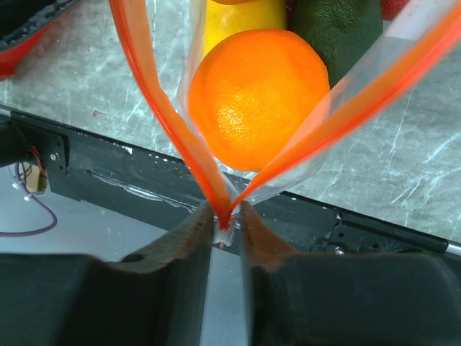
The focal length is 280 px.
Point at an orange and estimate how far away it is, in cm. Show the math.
Pixel: (261, 81)
Edges: (208, 145), (297, 36)
Span in pixels = sqrt((297 - 208)^2 + (145 - 36)^2) = 141 px
Actual span: about 6.6 cm
Distance = focal length * actual span / span in pixels = 280 * 6.6 / 141 = 13.1 cm
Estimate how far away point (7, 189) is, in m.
0.540
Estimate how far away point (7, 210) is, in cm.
56.5
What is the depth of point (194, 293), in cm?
9.2
